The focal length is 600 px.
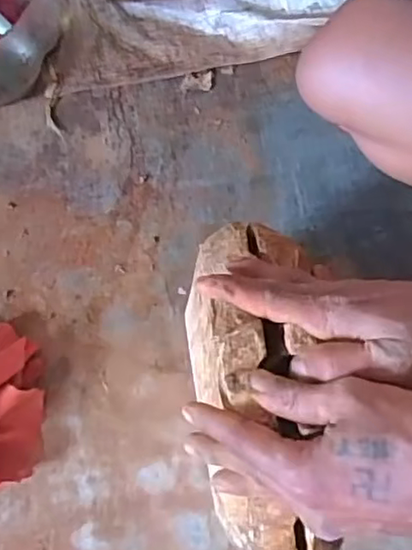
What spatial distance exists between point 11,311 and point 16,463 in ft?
0.501

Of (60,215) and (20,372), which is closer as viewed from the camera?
(20,372)

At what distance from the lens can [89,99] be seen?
2.333 ft

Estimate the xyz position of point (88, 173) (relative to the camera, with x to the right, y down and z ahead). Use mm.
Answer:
(-140, -122, 696)

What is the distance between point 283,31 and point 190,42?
0.117m

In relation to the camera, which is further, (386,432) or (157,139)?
(157,139)

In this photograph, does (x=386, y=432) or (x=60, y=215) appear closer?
(x=386, y=432)

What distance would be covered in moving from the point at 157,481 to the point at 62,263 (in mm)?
249

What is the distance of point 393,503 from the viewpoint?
0.313m

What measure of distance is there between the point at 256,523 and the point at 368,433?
0.153 meters

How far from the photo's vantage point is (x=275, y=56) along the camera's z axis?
2.327 ft

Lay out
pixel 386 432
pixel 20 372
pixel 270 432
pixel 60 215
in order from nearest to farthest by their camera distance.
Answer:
pixel 386 432
pixel 270 432
pixel 20 372
pixel 60 215

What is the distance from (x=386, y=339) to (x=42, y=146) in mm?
507

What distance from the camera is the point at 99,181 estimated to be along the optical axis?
2.275 feet

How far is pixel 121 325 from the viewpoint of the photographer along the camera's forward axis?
65.2 centimetres

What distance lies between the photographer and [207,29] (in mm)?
724

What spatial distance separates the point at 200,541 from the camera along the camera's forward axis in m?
0.606

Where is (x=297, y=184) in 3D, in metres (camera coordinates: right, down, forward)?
(0.106, -0.106, 0.683)

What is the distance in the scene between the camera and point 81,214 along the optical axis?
0.683 meters

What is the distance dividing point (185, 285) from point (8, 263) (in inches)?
7.91

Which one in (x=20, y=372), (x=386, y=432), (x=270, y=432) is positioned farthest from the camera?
(x=20, y=372)

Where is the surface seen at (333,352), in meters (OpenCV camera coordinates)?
(0.074, 0.043, 0.355)

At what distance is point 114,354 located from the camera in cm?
64.6
